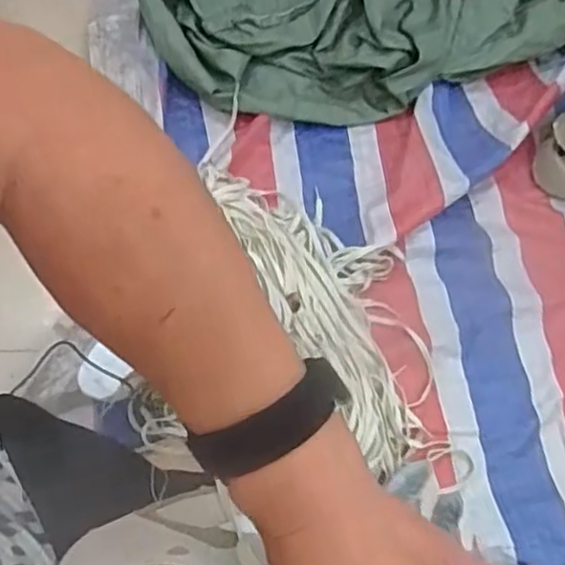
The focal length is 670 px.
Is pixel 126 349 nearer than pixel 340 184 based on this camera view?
Yes

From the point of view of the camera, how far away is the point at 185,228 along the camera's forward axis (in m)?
0.239

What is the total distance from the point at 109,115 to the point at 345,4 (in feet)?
2.779

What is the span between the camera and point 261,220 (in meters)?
0.845

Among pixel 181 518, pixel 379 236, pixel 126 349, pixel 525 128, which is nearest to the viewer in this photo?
pixel 126 349

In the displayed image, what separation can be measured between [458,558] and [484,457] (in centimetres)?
57.8

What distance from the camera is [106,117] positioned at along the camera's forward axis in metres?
0.231

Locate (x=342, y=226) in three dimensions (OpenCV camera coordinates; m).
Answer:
(0.080, -0.076, 0.950)

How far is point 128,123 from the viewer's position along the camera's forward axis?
9.33 inches

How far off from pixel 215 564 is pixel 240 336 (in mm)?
186

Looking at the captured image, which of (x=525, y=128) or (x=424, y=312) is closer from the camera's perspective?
(x=424, y=312)

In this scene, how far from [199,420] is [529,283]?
2.540ft

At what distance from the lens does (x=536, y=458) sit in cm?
84.5

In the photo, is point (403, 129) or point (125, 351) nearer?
point (125, 351)

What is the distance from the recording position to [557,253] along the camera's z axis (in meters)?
0.976

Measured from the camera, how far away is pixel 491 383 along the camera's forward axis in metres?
0.873

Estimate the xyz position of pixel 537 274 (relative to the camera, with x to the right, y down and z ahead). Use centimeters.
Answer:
(34.2, -0.7, 95.4)

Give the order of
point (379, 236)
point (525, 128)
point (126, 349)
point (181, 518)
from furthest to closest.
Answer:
point (525, 128) → point (379, 236) → point (181, 518) → point (126, 349)

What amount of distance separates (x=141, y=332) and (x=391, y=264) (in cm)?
69.0

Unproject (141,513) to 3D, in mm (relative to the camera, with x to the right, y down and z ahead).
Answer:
(-84, 137, 382)

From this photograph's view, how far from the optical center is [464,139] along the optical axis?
100.2cm

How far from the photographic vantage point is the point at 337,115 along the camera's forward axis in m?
1.013

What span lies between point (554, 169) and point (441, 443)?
43.7 cm
